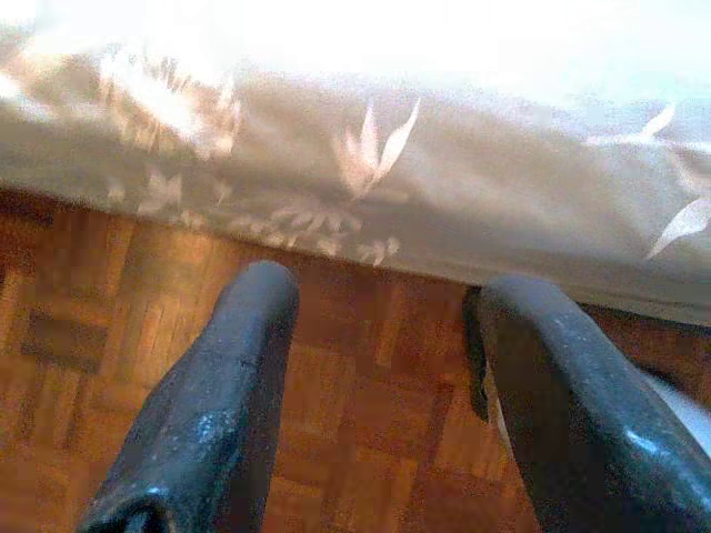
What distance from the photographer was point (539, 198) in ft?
0.815

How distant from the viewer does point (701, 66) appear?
21.9 cm

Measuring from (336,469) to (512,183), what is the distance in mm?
586

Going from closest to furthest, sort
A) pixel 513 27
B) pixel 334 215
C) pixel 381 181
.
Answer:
1. pixel 513 27
2. pixel 381 181
3. pixel 334 215

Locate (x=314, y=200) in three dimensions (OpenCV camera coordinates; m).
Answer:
(-0.028, -0.044, 0.302)

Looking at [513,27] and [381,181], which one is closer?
[513,27]

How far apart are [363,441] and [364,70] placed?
594 mm

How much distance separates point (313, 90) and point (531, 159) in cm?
12.1

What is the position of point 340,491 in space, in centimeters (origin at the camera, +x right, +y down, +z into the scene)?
(-2.6, 35.1, 69.1)

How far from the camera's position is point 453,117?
0.232m

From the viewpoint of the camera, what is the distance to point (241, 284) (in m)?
0.090

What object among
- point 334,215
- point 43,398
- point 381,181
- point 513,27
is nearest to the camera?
point 513,27

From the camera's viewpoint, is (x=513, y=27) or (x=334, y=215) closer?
(x=513, y=27)

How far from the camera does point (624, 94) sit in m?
0.221

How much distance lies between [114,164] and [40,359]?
53.8 centimetres

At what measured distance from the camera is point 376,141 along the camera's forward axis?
0.243 metres

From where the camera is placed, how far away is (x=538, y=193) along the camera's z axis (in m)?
0.246

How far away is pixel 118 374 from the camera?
0.680 m

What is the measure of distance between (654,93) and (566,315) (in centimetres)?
20.5

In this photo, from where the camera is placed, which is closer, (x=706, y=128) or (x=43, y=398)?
(x=706, y=128)

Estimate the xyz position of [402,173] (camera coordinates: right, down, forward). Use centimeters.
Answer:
(2.6, -5.2, 25.3)

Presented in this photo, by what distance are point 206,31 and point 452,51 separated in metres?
0.128

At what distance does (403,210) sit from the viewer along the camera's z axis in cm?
28.3
